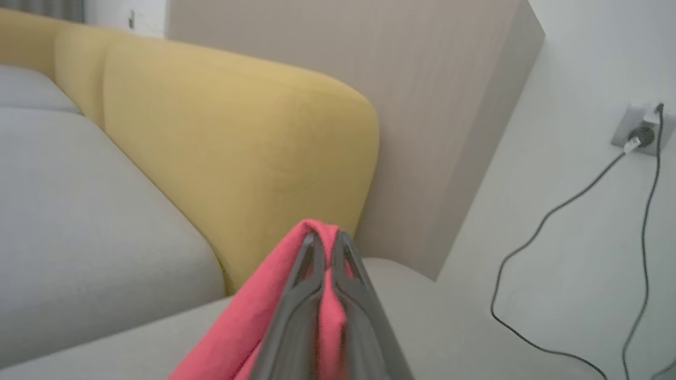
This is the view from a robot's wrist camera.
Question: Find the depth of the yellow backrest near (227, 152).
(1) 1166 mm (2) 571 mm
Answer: (2)

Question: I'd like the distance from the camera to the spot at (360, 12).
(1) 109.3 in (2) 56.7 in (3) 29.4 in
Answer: (3)

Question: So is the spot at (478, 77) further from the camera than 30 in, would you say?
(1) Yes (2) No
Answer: (2)

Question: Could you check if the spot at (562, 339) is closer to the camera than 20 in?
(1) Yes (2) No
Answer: (2)

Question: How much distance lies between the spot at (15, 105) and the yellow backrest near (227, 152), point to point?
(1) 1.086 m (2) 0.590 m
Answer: (1)

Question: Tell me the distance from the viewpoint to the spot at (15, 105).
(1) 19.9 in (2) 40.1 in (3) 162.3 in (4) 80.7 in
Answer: (2)

